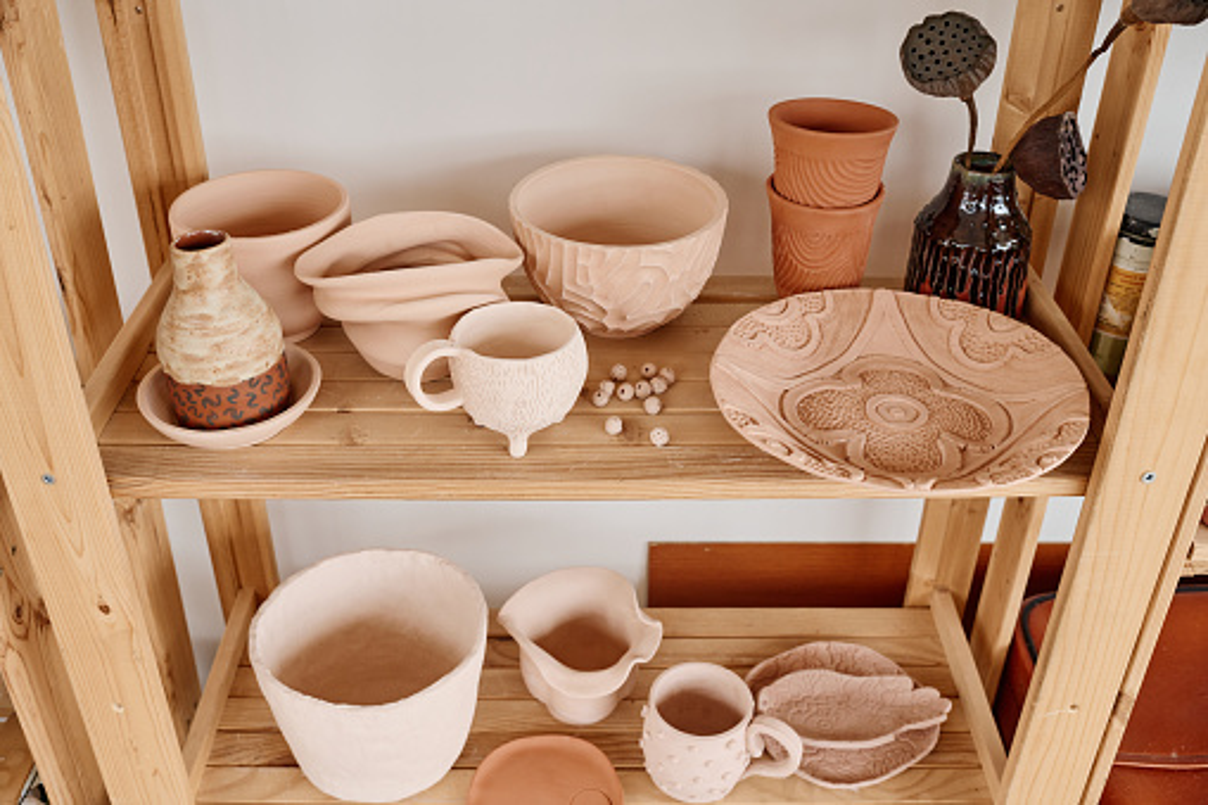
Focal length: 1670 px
Looking at this photo, would you say the spot at (836, 537) is nearer to the camera than the handmade pottery at (900, 390)?
Nope.
Please report the distance between the lens and the ceramic vase at (407, 279). Use feet.
3.8 ft.
Which one is closer to the lens, the spot at (658, 535) or the large beige bowl at (618, 238), in this image?
The large beige bowl at (618, 238).
Tell me the distance from the viewpoint to the spot at (520, 317). Use feet.
3.9 ft.
For this image, determine the depth of the spot at (331, 397). Use feet.
4.0 ft.
